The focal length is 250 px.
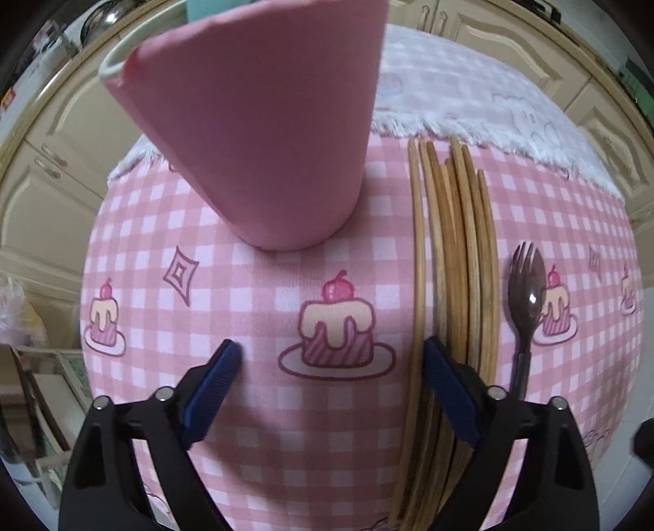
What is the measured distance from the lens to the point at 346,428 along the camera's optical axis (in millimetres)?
106

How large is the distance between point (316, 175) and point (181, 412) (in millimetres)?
89

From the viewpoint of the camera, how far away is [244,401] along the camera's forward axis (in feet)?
0.36

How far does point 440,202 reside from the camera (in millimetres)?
126

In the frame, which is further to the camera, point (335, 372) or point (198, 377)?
point (335, 372)

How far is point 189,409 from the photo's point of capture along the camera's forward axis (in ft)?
0.21

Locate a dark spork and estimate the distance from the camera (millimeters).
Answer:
[527, 294], 109 millimeters

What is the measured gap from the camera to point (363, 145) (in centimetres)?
8.4

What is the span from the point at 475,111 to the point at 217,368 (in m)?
0.24

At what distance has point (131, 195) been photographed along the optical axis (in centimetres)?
13.7

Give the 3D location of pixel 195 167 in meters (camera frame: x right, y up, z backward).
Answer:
(-0.036, 0.028, -0.056)

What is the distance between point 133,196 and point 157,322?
99 mm

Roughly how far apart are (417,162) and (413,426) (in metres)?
0.15

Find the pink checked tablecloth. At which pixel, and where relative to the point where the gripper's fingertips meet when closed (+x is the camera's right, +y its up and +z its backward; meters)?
(261, 311), offset (-0.033, 0.017, 0.011)

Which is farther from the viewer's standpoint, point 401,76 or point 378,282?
point 401,76

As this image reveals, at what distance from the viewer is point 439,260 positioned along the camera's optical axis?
0.12m

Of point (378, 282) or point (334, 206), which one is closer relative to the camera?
point (334, 206)

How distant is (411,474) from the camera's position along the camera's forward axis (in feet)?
0.32

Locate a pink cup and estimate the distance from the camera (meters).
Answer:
(270, 123), 0.046 meters

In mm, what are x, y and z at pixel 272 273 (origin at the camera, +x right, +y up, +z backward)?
(-28, 0, -123)
